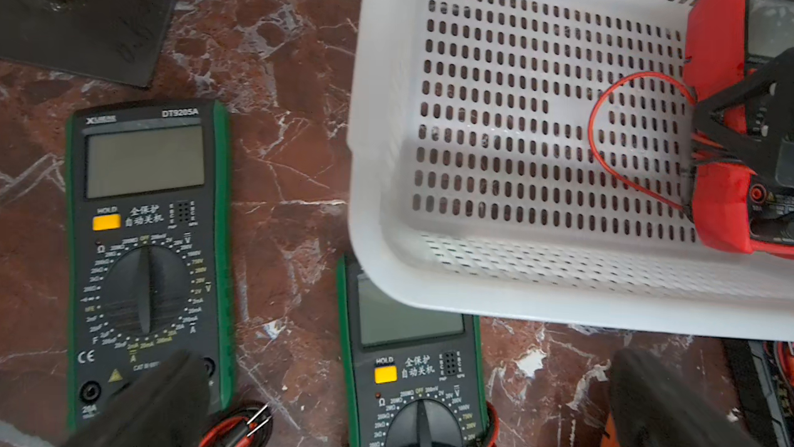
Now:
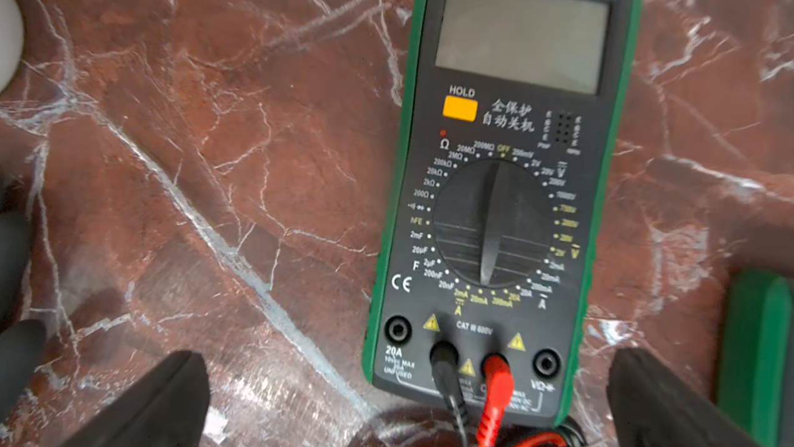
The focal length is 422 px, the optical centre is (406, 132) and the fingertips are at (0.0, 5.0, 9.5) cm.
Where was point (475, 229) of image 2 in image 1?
[134, 299]
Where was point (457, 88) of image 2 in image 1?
[103, 209]
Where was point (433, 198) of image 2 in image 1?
[100, 288]
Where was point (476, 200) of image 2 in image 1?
[133, 278]
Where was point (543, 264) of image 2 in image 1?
[187, 303]
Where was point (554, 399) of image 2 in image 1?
[216, 391]
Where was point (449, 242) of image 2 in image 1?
[117, 314]
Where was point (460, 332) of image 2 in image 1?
[137, 373]
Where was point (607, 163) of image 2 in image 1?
[219, 224]
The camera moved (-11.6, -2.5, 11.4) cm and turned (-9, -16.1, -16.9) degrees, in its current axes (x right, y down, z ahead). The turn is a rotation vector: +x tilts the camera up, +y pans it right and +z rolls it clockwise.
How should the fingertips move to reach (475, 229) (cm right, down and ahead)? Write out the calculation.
Match in image 1: (134, 299)
Lens distortion: small
Corrected for the turn = (134, 299) rotated by (9, 16.1, 16.9) degrees = (263, 155)
Shift in x = 263 - 475 = -212 px
Pixels from centre = 263 - 406 = -143 px
Depth = (focal length · move right - pixels from centre · move ahead) / shift = (422 · (-11.6) - (-143) · 11.4) / (-212) = (-4895.2 - (-1630.2)) / (-212) = -3265 / (-212) = 15.4 cm
Right of the camera ≈ 2.5 cm
Down from the camera ≈ 3.3 cm
Offset = (right, down, depth) - fingertips = (2.5, 3.3, 15.4) - (0.0, 5.0, 9.5) = (2.5, -1.7, 5.9) cm
Would closing now pinch that exact spot? no
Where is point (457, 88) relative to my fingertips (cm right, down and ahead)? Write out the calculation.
Match in image 1: (103, 209)
Lens distortion: small
Corrected for the turn = (103, 209) rotated by (9, 16.1, 16.9) degrees = (256, 74)
Shift in x = 256 - 457 = -201 px
Pixels from centre = 256 - 406 = -150 px
Depth = (focal length · move right - pixels from centre · move ahead) / shift = (422 · (-11.6) - (-150) · 11.4) / (-201) = (-4895.2 - (-1710)) / (-201) = -3185.2 / (-201) = 15.8 cm
Right of the camera ≈ 1.9 cm
Down from the camera ≈ -1.5 cm
Offset = (right, down, depth) - fingertips = (1.9, -1.5, 15.8) - (0.0, 5.0, 9.5) = (1.9, -6.5, 6.3) cm
Would closing now pinch that exact spot? no
